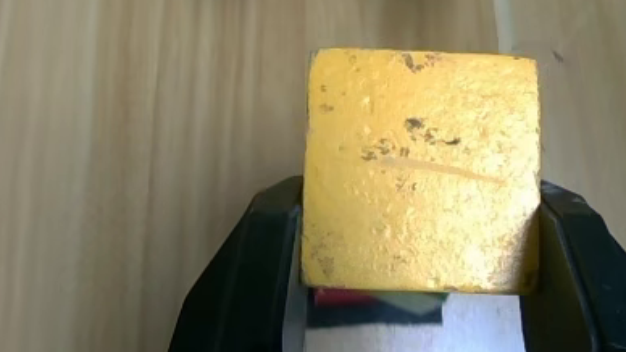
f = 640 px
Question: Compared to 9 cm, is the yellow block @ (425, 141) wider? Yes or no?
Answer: no

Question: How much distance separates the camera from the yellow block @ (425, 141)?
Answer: I'd estimate 4.4 in.

